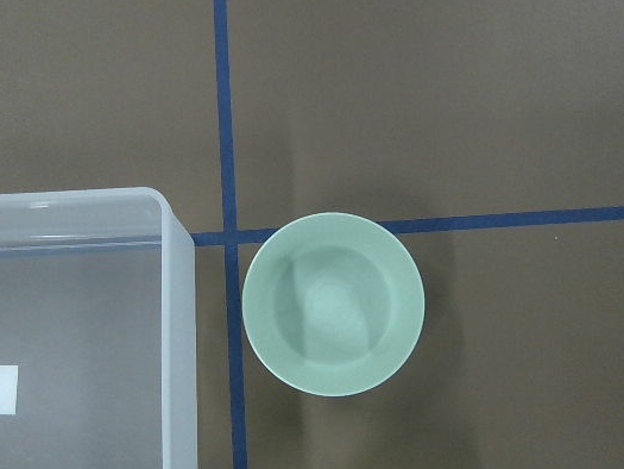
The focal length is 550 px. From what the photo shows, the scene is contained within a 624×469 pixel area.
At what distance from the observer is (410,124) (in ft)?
1.388

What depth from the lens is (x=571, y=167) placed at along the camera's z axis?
0.417 meters

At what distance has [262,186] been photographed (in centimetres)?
41.7

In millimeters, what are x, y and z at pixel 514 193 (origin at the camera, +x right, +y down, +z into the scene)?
(151, -31, 414)

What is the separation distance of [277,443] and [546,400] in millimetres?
195

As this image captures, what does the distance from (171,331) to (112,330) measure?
0.373ft

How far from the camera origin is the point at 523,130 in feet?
1.382

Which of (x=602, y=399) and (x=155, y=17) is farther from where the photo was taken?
(x=155, y=17)

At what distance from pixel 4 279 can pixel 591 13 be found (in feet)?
1.608

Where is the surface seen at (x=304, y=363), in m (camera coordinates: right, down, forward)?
(-0.005, 0.092, 0.392)

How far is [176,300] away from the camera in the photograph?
0.331 meters

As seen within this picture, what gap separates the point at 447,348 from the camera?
0.398m

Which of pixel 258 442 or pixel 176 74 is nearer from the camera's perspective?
pixel 258 442

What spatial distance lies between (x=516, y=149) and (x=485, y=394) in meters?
0.183

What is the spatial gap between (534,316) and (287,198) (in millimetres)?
201

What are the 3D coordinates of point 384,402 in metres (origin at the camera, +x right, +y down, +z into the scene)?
(0.052, 0.121, 0.393)

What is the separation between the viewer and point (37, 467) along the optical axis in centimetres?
38.7

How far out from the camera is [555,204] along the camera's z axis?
0.413 m

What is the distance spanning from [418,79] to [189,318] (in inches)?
9.73

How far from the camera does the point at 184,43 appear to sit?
434mm
